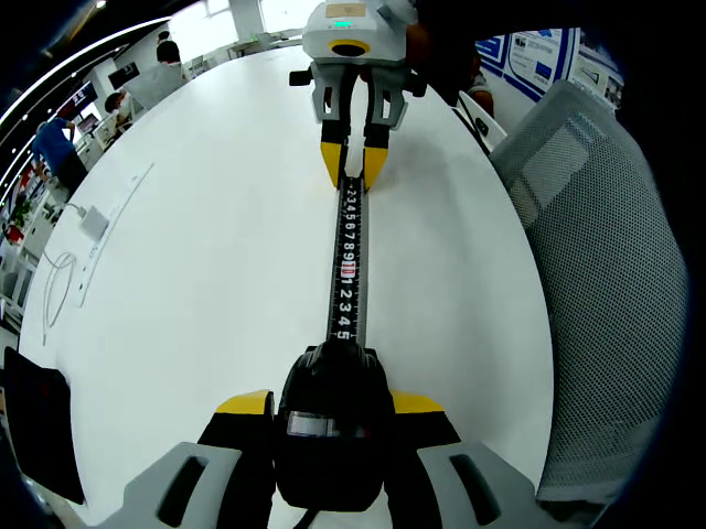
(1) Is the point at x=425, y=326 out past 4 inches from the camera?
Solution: Yes.
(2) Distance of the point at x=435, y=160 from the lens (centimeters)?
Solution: Somewhere near 24.9 centimeters.
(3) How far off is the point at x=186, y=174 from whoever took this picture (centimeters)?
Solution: The depth is 27.3 centimeters.
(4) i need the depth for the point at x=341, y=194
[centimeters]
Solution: Roughly 21.5 centimeters.
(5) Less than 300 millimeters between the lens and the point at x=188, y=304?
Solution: Yes.
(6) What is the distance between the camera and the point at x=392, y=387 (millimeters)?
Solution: It's about 148 millimeters away.
